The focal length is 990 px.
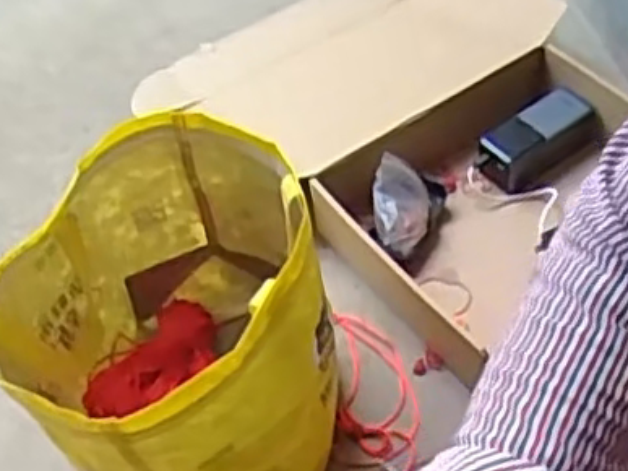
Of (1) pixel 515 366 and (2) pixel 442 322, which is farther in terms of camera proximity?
(2) pixel 442 322

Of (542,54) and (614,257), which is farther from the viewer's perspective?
(542,54)

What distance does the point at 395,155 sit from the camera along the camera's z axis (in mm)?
963

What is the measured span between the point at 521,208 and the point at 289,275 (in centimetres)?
39.1

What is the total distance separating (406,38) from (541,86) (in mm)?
222

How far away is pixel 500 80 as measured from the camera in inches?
39.53

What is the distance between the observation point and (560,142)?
99.8 centimetres

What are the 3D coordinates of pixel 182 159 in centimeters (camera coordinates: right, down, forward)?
(-10.6, -6.2, 81.3)

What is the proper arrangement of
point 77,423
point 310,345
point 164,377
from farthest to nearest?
point 164,377
point 310,345
point 77,423

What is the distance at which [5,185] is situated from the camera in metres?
1.079

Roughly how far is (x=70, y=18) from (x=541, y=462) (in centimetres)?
103.0

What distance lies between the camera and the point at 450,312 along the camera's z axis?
3.020ft

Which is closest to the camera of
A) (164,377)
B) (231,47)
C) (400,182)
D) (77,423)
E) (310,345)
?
(77,423)

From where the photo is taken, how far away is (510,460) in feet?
1.187

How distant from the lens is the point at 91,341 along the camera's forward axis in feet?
2.882

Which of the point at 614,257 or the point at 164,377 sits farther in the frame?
the point at 164,377

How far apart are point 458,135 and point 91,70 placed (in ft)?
1.476

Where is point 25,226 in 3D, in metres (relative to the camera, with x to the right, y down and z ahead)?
(-0.295, -0.010, 1.044)

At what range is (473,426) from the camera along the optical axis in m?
0.383

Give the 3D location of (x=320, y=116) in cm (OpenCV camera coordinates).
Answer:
(0.9, -14.6, 120.2)

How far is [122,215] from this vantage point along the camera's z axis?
834 millimetres

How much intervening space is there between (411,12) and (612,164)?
32.55 inches
